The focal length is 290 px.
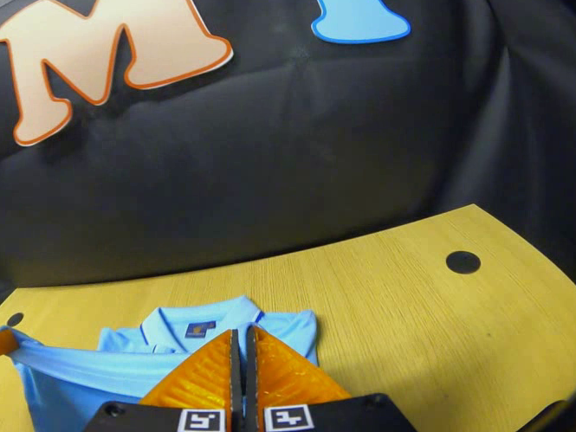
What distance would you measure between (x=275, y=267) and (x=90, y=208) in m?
0.32

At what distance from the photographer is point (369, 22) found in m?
0.31

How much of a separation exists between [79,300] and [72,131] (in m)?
0.35

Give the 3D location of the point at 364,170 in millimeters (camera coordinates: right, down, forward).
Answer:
(122, -80, 419)

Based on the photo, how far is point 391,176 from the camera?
1.429ft

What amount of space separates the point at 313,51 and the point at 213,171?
0.24m

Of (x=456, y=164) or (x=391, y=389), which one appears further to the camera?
(x=456, y=164)

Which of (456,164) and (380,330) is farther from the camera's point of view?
(456,164)

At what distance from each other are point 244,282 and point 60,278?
1.258 feet

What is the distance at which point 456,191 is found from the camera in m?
0.50

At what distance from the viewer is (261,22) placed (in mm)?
294

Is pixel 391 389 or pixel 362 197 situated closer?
pixel 391 389

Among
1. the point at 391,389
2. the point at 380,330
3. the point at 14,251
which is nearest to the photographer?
the point at 391,389

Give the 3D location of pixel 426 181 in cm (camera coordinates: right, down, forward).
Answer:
(25.7, -6.9, 46.0)

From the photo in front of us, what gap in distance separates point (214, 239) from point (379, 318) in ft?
0.92

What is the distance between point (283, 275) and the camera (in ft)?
1.36

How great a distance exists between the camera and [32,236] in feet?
1.11

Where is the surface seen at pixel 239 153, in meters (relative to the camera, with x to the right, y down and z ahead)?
(-0.065, -0.098, 0.369)

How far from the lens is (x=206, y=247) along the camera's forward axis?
433 millimetres

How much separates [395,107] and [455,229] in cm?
25.2

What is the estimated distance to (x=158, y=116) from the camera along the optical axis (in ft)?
1.05

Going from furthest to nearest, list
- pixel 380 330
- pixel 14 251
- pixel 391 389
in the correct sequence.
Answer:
pixel 14 251, pixel 380 330, pixel 391 389

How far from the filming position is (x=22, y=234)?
328mm
